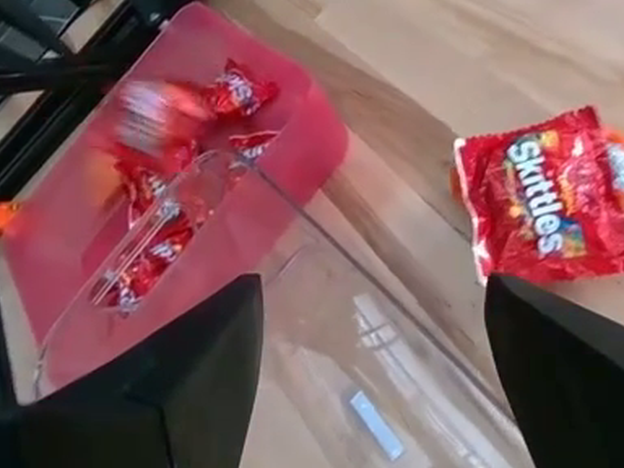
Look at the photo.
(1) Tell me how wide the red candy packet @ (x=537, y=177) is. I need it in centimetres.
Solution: 6.7 centimeters
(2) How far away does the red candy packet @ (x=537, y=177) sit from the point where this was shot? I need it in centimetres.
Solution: 25.9 centimeters
